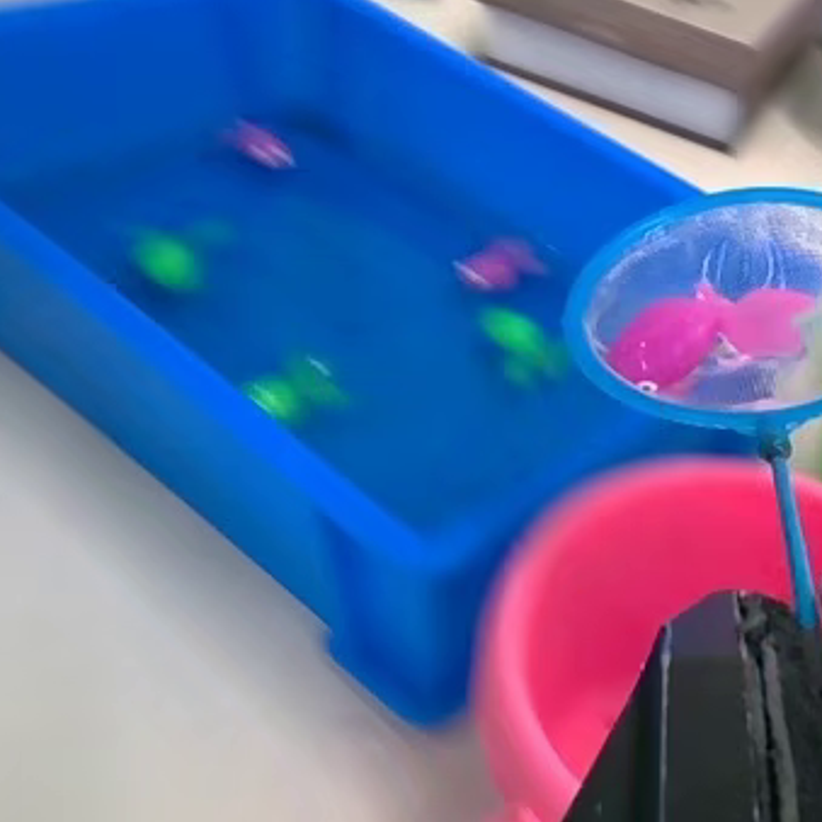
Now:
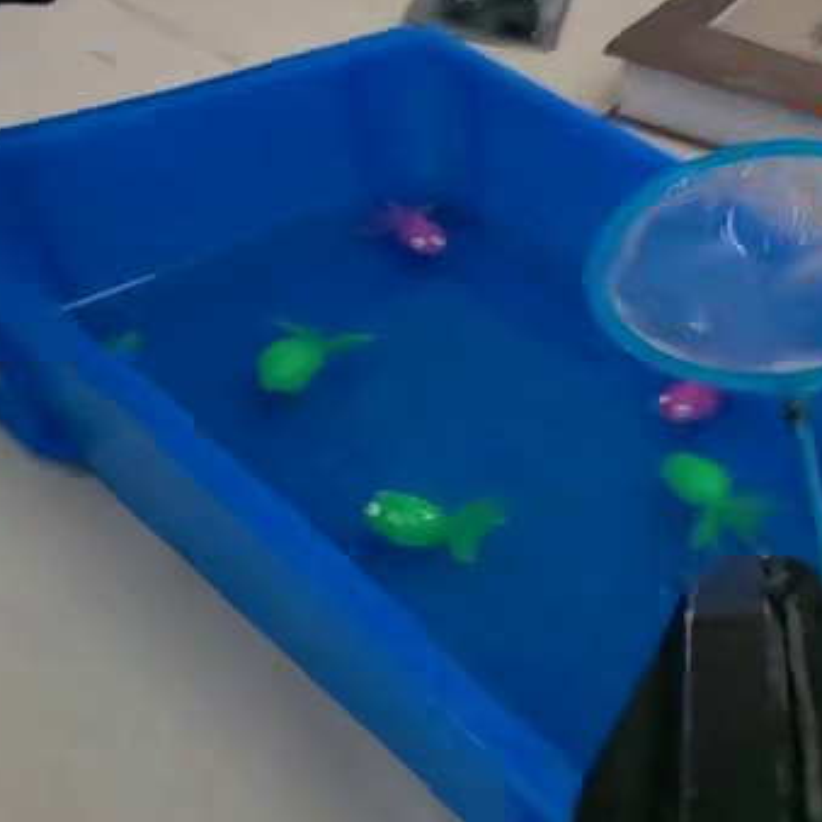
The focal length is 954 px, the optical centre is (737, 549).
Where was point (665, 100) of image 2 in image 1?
[527, 44]
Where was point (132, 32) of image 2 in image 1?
out of view
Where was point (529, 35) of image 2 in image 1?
out of view
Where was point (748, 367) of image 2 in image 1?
moved
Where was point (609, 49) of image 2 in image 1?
out of view
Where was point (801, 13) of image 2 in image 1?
out of view
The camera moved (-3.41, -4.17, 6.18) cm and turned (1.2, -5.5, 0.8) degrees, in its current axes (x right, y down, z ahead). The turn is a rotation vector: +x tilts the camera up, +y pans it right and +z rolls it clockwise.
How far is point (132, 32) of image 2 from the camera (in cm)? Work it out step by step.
Same point in image 1: out of view, so can't triangulate
Estimated depth: about 47.0 cm
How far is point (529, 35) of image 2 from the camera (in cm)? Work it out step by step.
Same point in image 1: out of view, so can't triangulate
Estimated depth: about 53.0 cm
